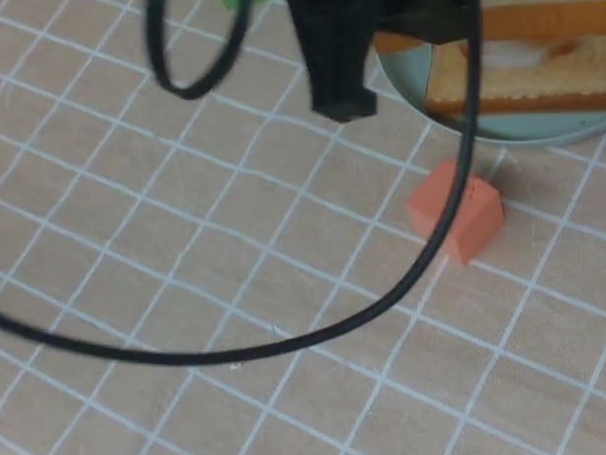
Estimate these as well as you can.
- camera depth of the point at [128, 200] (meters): 0.566
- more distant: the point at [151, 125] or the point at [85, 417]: point at [151, 125]
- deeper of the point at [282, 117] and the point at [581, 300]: point at [282, 117]
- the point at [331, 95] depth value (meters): 0.370
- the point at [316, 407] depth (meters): 0.466
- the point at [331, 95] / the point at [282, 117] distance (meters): 0.191
